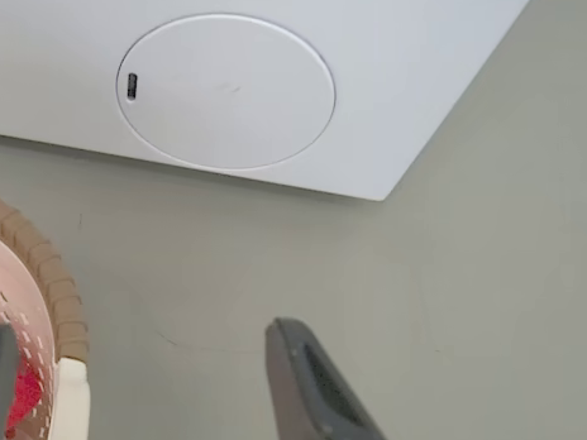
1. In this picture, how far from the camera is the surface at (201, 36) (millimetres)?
Approximately 241 mm.
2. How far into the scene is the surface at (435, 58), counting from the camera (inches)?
Its depth is about 10.0 in.
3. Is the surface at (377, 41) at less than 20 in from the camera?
yes
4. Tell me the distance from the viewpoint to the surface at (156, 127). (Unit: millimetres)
Around 290 mm.
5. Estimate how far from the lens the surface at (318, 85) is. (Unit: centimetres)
26.6 cm.
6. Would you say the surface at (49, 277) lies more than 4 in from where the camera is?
yes
